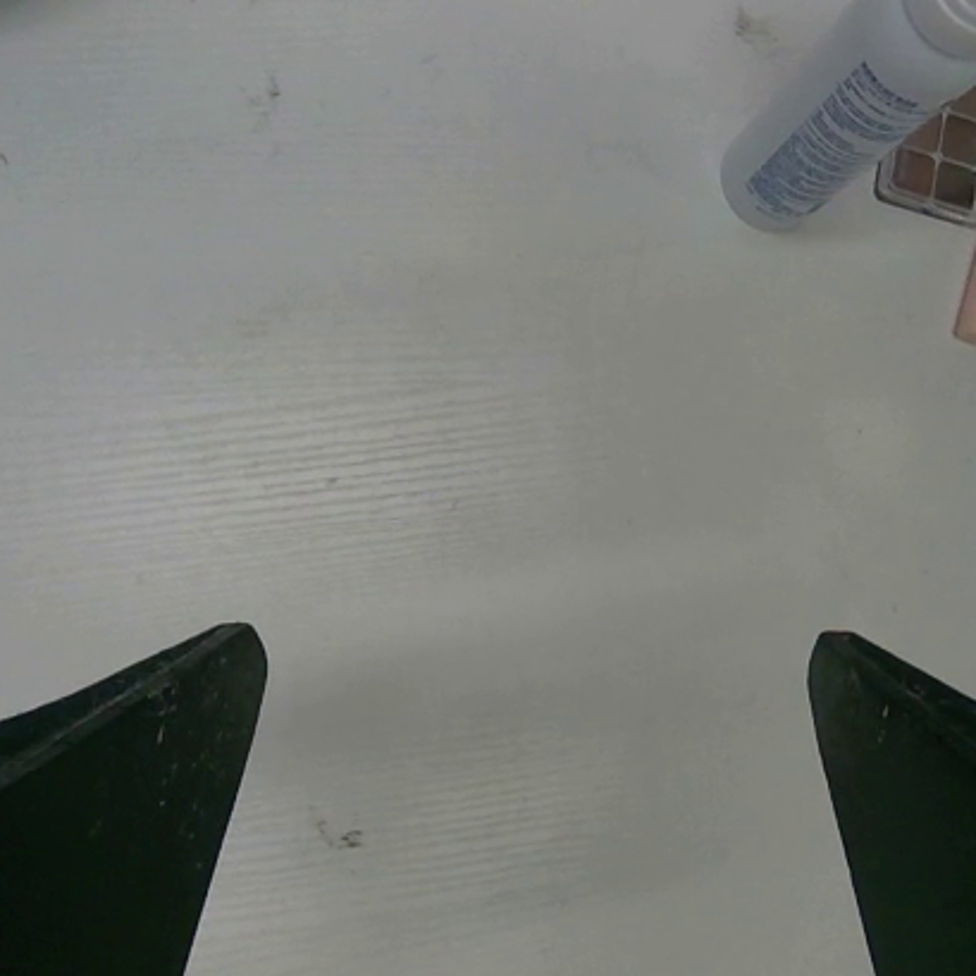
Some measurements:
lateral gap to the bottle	right 100 millimetres
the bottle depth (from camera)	251 millimetres
